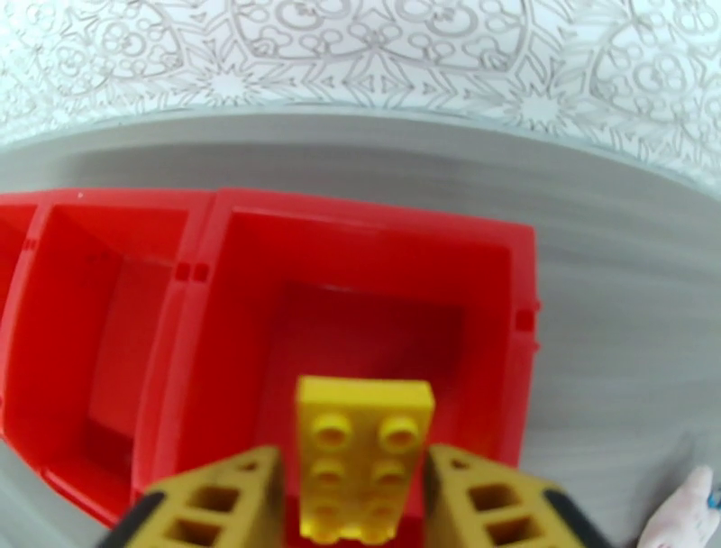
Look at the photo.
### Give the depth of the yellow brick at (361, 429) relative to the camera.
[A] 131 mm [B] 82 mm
B

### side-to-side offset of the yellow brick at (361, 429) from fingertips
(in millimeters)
Left by 1 mm.

